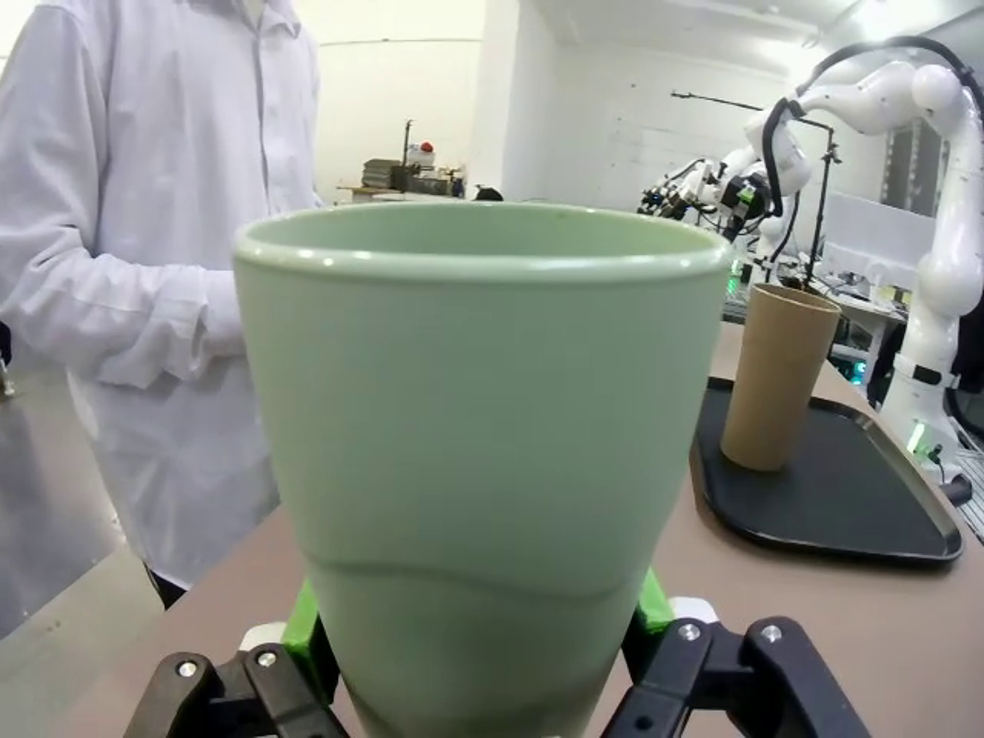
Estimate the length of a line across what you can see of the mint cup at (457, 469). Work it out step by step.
Physical size ≈ 5.9 cm
Edges: (275, 469), (683, 469)
Size in pixels = 683 − 275 = 408 px
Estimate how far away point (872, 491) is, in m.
0.417
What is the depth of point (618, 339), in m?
0.059
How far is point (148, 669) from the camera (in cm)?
20.3
